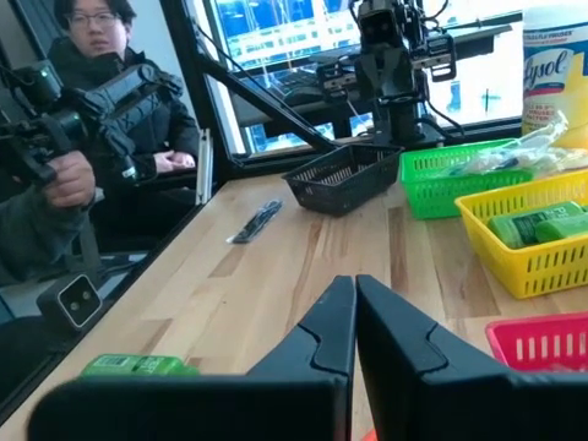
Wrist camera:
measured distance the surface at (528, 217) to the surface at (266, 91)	594 mm.
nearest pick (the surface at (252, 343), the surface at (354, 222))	The surface at (252, 343).
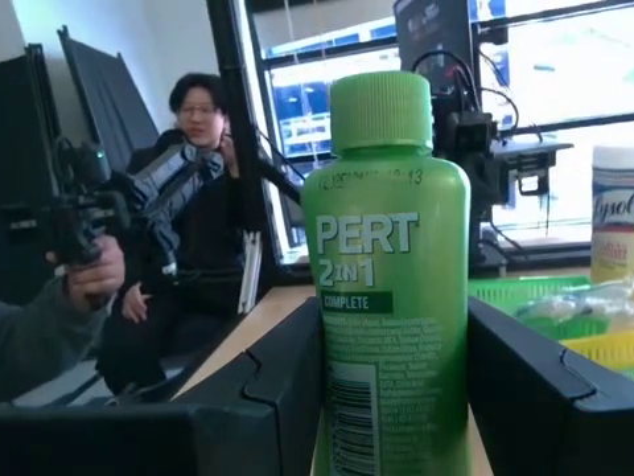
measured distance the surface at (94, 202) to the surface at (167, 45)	3083 mm.
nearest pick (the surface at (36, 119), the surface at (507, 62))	The surface at (36, 119).
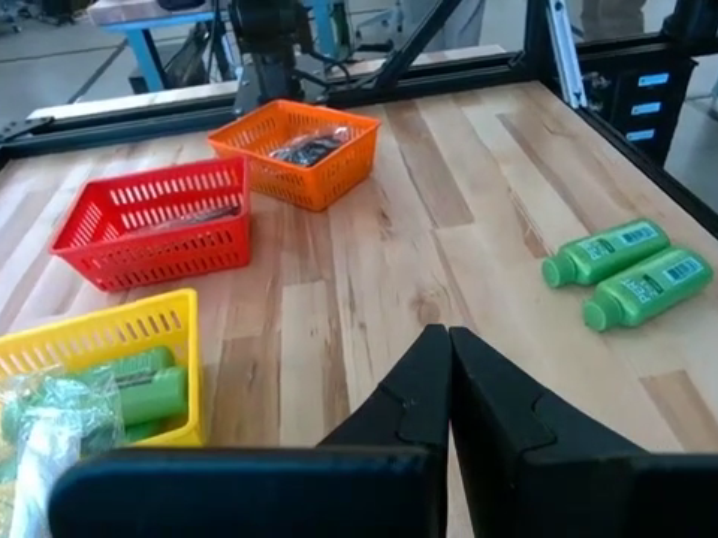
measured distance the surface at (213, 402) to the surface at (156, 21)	1717 mm.
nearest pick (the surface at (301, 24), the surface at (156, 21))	The surface at (301, 24).
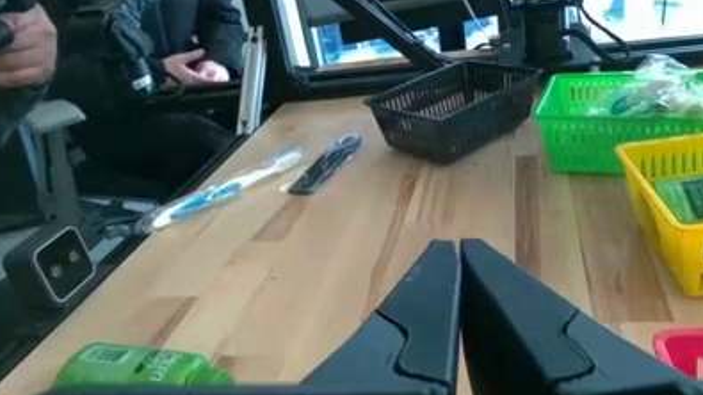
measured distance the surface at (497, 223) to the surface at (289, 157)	265 mm.
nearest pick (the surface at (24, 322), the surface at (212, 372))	The surface at (212, 372).
